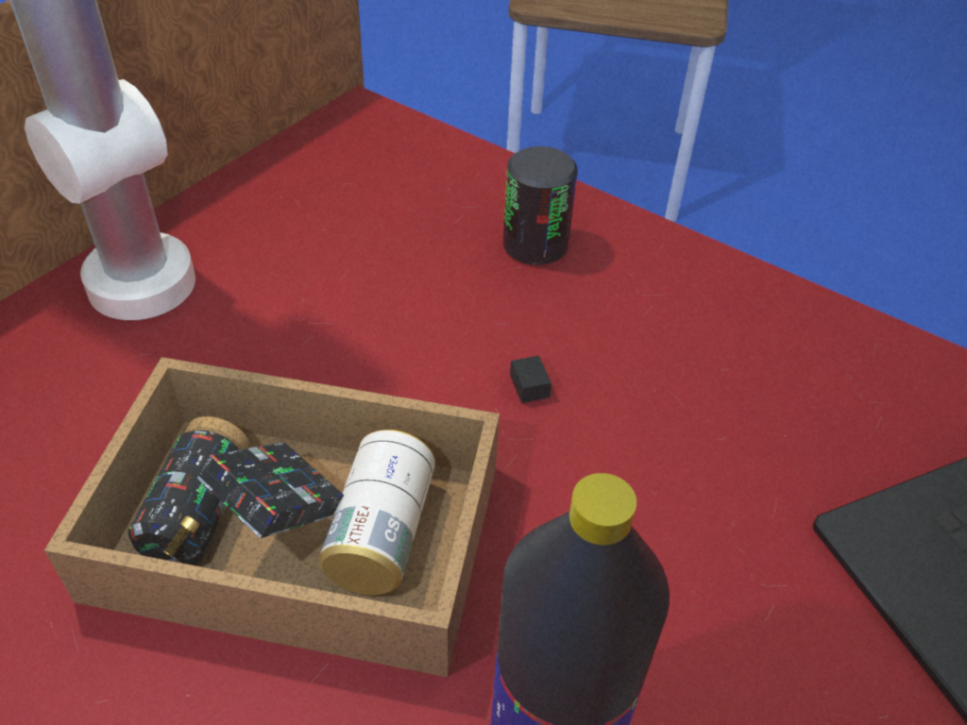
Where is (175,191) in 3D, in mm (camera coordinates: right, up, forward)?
(-362, 201, 1096)

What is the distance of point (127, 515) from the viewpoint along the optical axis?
777 millimetres

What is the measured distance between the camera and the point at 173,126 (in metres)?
1.050

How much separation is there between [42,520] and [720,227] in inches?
67.12

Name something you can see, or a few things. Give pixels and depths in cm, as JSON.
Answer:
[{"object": "bolt", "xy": [181, 534], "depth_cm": 70.7}, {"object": "block", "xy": [530, 379], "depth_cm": 88.2}]

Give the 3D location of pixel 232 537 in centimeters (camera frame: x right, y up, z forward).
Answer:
(-20.8, -14.5, 77.5)

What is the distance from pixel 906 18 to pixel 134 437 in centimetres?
290.8

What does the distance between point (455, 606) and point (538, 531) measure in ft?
0.693

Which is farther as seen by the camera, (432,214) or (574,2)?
(574,2)

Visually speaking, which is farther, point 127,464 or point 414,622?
point 127,464

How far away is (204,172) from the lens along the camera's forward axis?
3.677 ft

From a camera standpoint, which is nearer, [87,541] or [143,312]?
[87,541]

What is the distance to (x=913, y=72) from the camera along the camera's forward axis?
2678 millimetres

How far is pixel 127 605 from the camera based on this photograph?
718 mm

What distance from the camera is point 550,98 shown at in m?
2.519

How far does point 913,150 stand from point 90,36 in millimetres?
2183

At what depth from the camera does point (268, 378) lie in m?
0.802

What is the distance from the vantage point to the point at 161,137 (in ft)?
2.820
